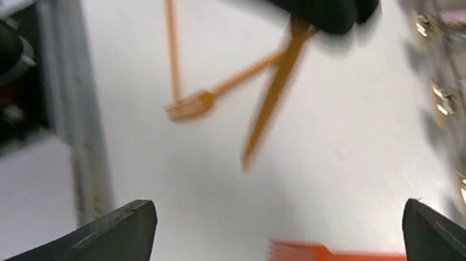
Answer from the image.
Determine if the end effector, advanced 0.2 m along its pointing direction, would still be short of the thin orange stick-like utensil at pixel (x=312, y=256). Answer yes or no.
Answer: no
Do I correct left or right to get aligned with the thin orange stick-like utensil at pixel (x=312, y=256)? Answer in a sentence.
Answer: I'd say right.
